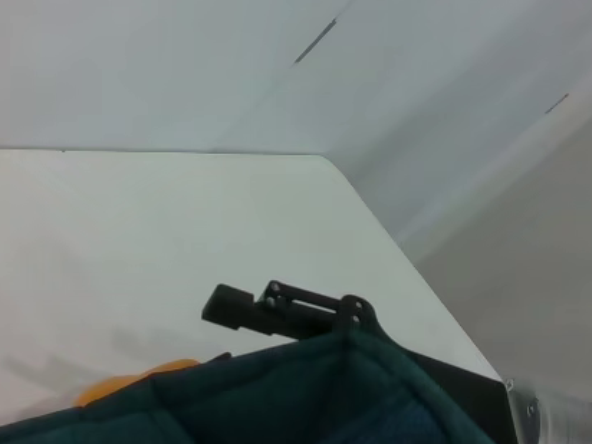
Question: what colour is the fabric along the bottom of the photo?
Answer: it's a dark teal, somewhere between green and blue.

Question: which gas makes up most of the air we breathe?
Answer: nitrogen

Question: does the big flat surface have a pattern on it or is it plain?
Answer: it's plain, with no printed pattern on it.

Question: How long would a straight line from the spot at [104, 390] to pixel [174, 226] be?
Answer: About 18.3 cm.

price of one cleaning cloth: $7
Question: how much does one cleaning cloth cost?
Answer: $7

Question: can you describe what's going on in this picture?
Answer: a pale tabletop fills much of the view, with a pale wall or panel behind it. in front there's some dark fabric, a black jointed mechanical part and a bit of something rounded and orange-yellow poking out from behind the fabric.

